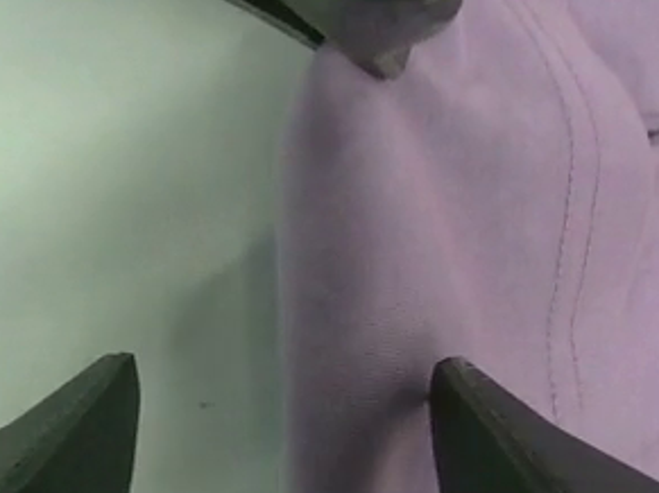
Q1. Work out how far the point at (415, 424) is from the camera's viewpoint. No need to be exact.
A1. 157mm

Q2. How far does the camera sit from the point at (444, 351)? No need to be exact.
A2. 163mm

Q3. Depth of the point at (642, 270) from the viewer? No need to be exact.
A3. 198mm

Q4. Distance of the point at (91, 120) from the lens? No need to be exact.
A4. 169mm

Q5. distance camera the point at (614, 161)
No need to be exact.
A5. 183mm

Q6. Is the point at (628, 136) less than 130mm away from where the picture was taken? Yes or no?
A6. no

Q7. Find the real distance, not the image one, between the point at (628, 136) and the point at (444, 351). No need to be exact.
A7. 61mm

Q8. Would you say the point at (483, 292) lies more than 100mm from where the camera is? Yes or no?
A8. yes

